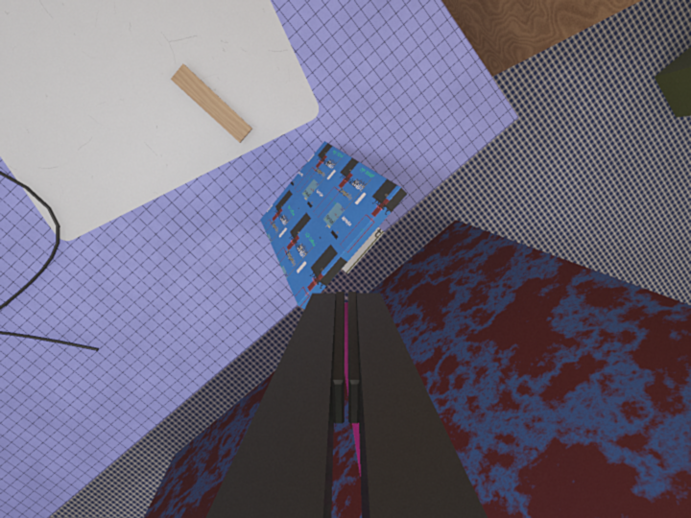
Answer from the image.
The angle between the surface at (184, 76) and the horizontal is 0 deg.
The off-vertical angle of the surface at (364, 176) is 21 deg.
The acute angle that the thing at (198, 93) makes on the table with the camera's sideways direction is 43 deg.
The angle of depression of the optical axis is 75 deg.
